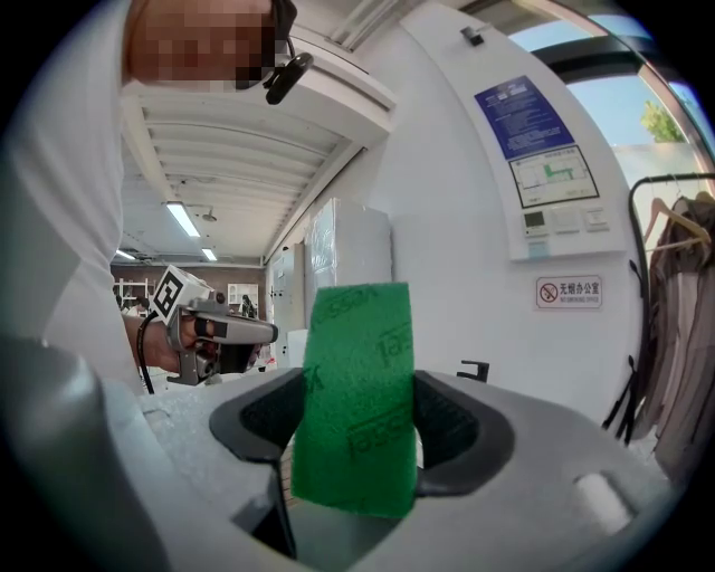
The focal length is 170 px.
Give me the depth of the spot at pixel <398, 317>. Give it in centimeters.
10.0 cm
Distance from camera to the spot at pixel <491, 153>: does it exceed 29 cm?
yes
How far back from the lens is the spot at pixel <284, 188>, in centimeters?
198.0 cm
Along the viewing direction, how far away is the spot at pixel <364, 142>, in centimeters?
108.5 cm
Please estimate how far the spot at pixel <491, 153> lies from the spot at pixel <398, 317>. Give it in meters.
0.883 m
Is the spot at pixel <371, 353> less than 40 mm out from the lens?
no
